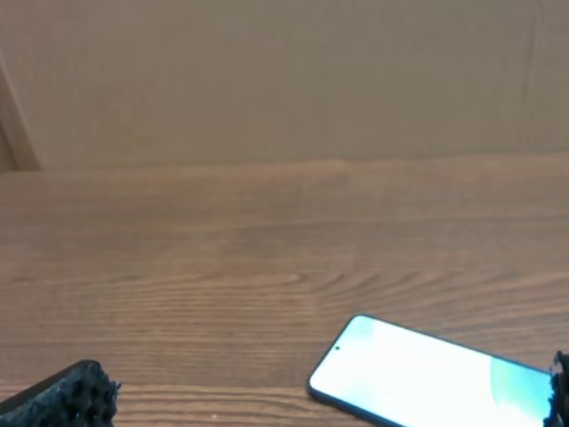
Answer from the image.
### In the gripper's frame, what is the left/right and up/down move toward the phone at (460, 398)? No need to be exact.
Right: 7 cm, down: 15 cm.

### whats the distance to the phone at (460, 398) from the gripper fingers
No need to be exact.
Around 21 cm.

